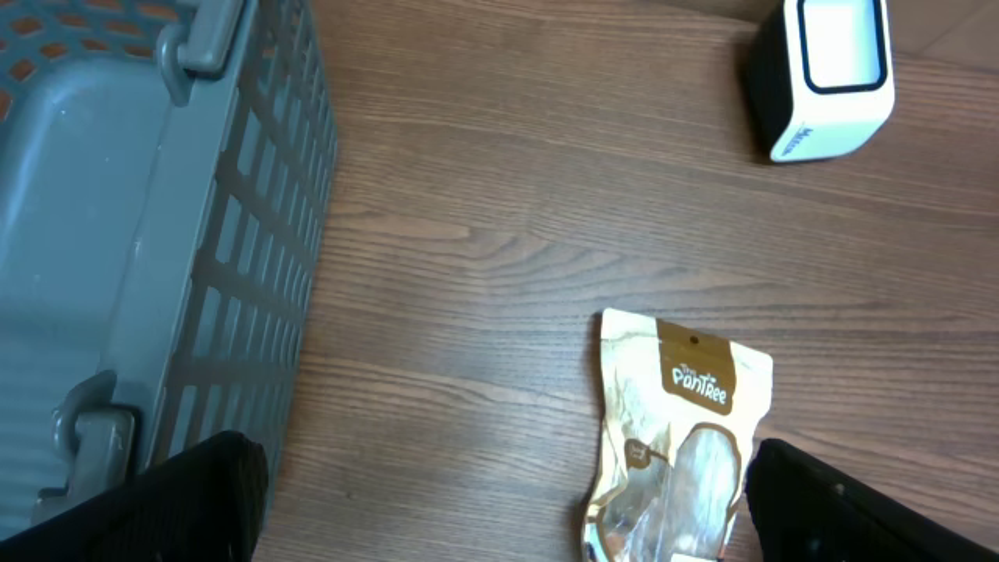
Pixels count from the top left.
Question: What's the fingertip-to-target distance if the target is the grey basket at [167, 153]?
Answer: ~14.1 centimeters

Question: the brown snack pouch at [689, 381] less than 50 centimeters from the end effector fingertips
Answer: yes

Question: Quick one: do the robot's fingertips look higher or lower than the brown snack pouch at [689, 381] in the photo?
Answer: lower

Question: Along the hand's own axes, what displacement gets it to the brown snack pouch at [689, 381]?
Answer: right by 13.7 centimeters, then down by 15.7 centimeters, then forward by 23.1 centimeters

